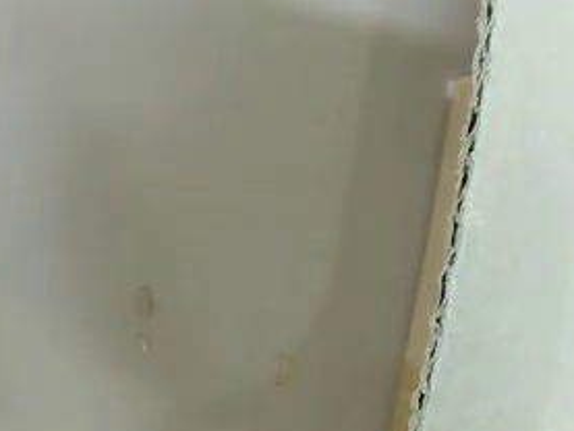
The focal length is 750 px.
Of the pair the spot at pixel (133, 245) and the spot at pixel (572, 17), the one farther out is the spot at pixel (133, 245).
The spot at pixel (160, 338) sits 26 centimetres from the camera.
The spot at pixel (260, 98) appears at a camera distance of 26 centimetres.
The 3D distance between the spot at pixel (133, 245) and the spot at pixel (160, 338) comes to 3 centimetres.
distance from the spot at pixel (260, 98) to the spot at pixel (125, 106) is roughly 5 centimetres
